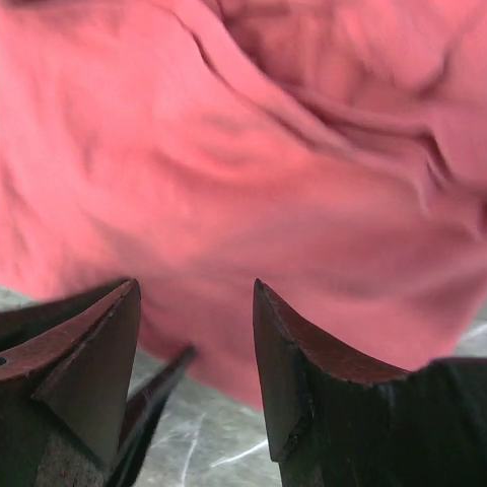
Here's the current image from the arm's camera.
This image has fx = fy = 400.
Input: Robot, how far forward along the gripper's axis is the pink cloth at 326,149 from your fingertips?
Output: Approx. 2in
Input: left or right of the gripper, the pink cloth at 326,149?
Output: Right
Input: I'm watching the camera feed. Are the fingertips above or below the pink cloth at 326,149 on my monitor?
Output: Below
